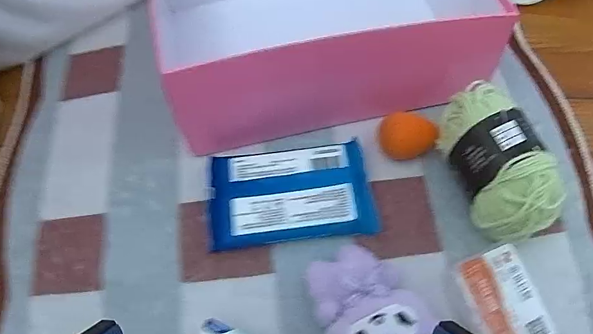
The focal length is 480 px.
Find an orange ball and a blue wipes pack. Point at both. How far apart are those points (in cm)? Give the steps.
Orange ball: pixel (406, 133), depth ≈ 36.7 cm
Blue wipes pack: pixel (291, 196), depth ≈ 36.1 cm
Difference in the image plane ≈ 10.5 cm
Depth difference = 36.7 - 36.1 = 0.6 cm
Total distance = √(difference in the image plane² + depth difference²) = √(10.5² + 0.6²) = 10.5 cm
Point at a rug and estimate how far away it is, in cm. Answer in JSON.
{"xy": [88, 177], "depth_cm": 40.3}
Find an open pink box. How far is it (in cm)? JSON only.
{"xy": [332, 74], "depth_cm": 34.5}
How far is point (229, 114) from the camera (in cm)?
36.3
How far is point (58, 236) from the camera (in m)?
0.378
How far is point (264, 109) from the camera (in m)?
0.365
